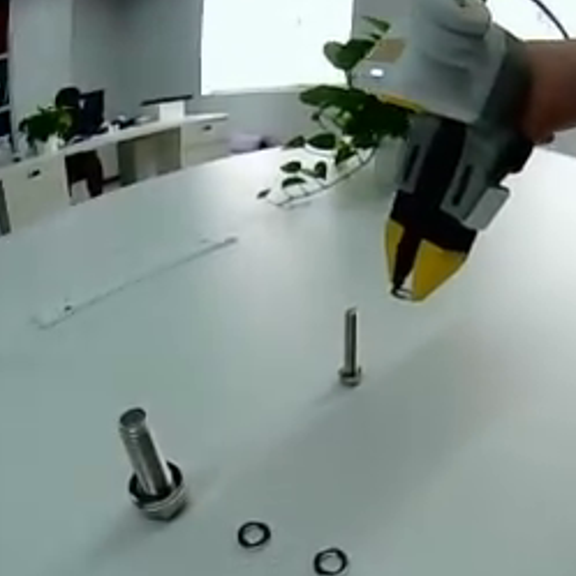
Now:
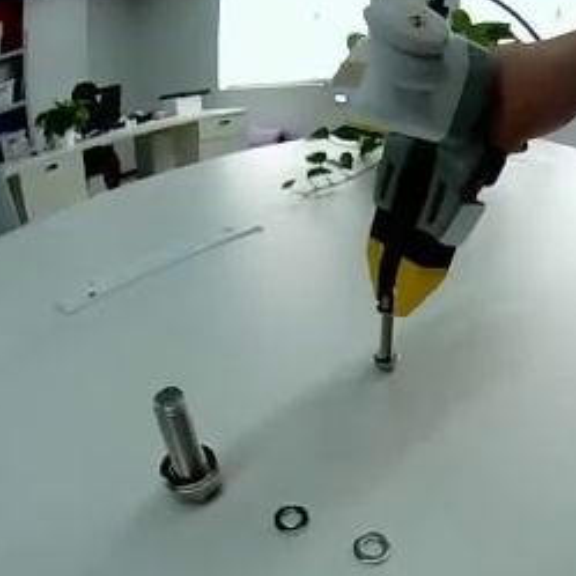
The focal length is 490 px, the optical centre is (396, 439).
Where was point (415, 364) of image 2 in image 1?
[381, 378]
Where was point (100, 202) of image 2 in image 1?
[82, 210]
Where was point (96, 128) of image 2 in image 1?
[78, 134]
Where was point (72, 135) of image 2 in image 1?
[55, 141]
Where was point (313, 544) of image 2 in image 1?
[274, 561]
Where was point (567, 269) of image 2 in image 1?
[541, 277]
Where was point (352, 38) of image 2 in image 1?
[329, 46]
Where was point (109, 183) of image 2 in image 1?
[92, 190]
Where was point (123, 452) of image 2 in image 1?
[95, 469]
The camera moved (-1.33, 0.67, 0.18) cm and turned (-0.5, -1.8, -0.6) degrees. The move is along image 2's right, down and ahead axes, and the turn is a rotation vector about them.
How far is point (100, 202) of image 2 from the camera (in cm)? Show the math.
In image 1: (82, 210)
Lens distortion: too large to triangulate
Depth by eye ≈ 79.8 cm
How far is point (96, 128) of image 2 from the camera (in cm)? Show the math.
In image 1: (78, 134)
Lens distortion: too large to triangulate
Depth by eye ≈ 229.6 cm
